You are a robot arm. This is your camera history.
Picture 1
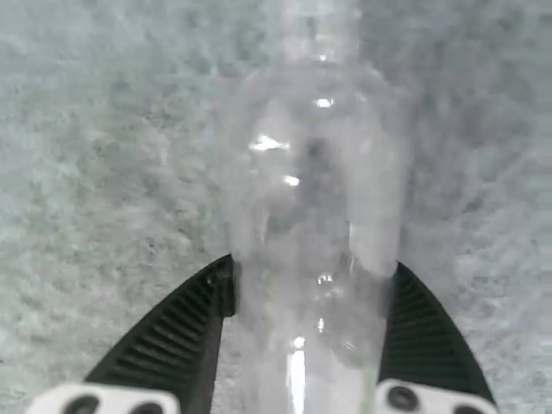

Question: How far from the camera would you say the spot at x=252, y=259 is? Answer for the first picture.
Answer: Around 12.1 centimetres.

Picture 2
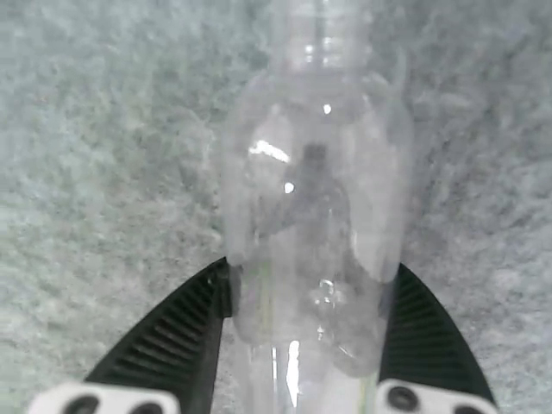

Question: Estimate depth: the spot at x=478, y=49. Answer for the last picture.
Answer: 9.3 centimetres.

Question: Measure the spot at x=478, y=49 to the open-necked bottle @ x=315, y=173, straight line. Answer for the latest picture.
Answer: I'd say 4.9 centimetres.

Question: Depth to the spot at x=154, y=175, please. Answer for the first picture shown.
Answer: 11.6 centimetres, roughly.

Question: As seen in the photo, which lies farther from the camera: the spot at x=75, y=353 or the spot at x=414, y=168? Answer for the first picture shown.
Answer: The spot at x=75, y=353 is the more distant one.

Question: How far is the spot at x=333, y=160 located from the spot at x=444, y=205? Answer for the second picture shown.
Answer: I'd say 3.7 centimetres.

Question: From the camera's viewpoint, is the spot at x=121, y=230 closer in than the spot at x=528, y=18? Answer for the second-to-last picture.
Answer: Nope.

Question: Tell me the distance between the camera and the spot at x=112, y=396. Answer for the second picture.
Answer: 7.4 centimetres.

